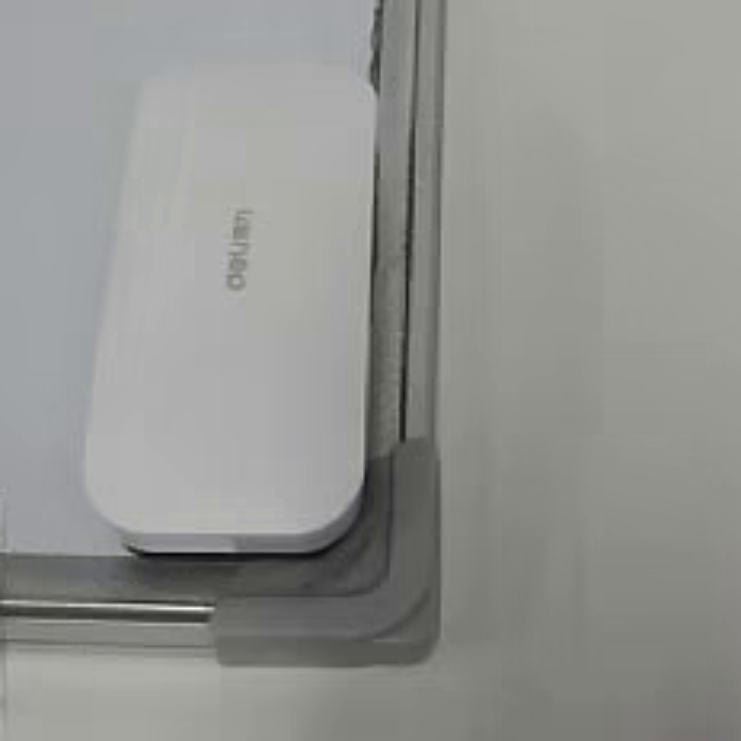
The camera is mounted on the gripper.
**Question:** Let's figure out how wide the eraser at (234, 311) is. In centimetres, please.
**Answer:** 6 centimetres

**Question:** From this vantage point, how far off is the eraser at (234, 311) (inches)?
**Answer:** 14 inches

